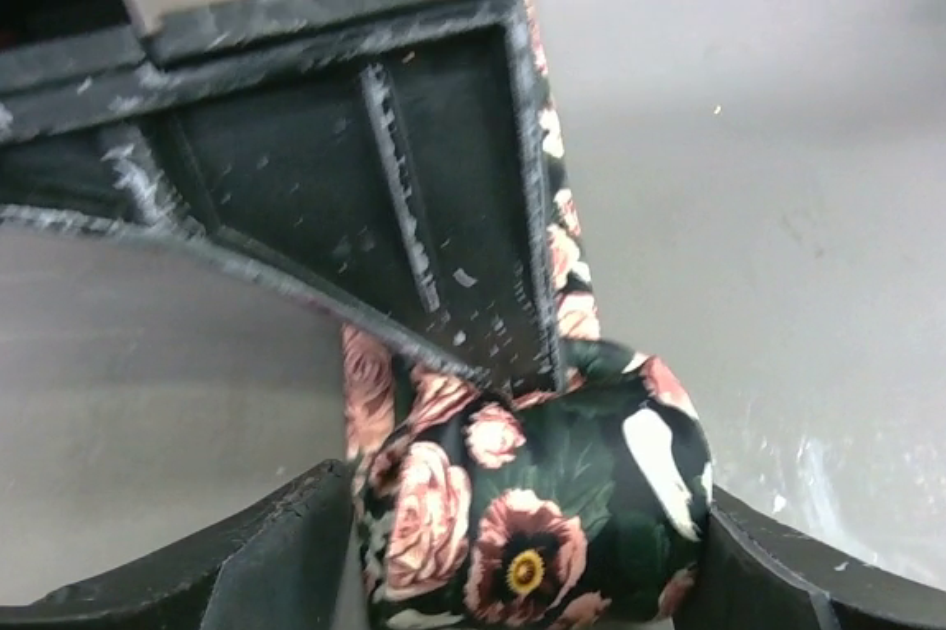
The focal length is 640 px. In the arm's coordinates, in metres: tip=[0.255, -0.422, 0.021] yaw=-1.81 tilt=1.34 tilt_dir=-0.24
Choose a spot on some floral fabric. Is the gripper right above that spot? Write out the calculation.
Floral fabric: pixel (543, 512)
Spot straight below the gripper: (499, 476)
Gap right in the image: about 0.007 m
Gap up in the image: about -0.020 m
Image right, in the arm's axes = (cos(yaw), sin(yaw)) = (cos(-1.81), sin(-1.81)) = (-0.237, -0.972)
Image up, in the arm's axes = (-sin(yaw), cos(yaw)) = (0.972, -0.237)
Move = gap right * image right + gap up * image up = 0.007 * (-0.237, -0.972) + (-0.020) * (0.972, -0.237) = (-0.021, -0.002) m
Target = tip + move = (0.255, -0.422) + (-0.021, -0.002) = (0.234, -0.424) m
Length of the move = sqrt((-0.021)^2 + (-0.002)^2) = 0.021 m
Lined up (within 0.02 m)? 0.021 >= 0.02, so no
